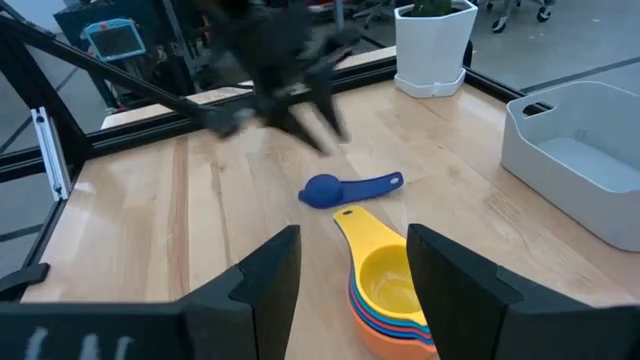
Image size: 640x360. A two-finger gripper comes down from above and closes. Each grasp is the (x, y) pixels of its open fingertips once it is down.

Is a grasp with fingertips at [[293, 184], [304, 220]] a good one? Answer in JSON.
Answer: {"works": false, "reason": "misses"}

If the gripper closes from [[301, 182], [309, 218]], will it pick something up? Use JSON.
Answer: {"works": false, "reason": "slips"}

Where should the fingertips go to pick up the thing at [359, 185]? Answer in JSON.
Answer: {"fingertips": [[299, 187], [345, 203]]}

